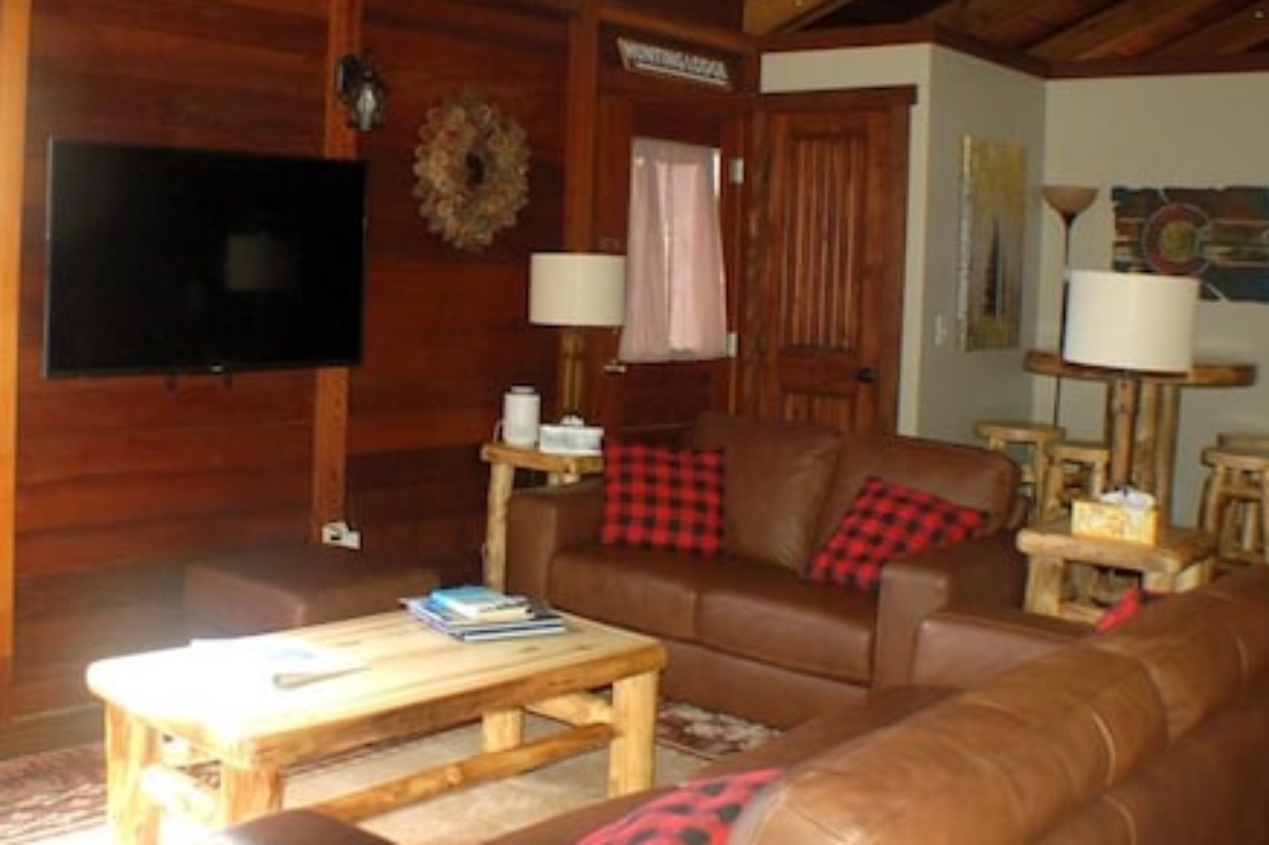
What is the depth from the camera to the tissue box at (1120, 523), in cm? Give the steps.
Edges: (1069, 519), (1158, 525)
Physical span across the view ≈ 24.4 cm
Span in the image = √((1158 − 1069)² + (525 − 519)²) = 89 px
Focal length ≈ 1470 px
Depth = focal length × physical span / span in the image = 1470 × 24.4 / 89 = 403.0 cm
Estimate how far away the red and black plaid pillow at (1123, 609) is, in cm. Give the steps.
Edges: (1098, 632), (1145, 590)
Physical span across the view ≈ 12.0 cm
Span in the image = √((1145 − 1098)² + (632 − 590)²) = 63 px
Depth = focal length × physical span / span in the image = 1470 × 12.0 / 63 = 280.0 cm
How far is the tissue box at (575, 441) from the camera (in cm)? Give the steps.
Edges: (538, 437), (602, 441)
Physical span across the view ≈ 23.3 cm
Span in the image = √((602 − 538)² + (441 − 437)²) = 64 px
Depth = focal length × physical span / span in the image = 1470 × 23.3 / 64 = 535.2 cm
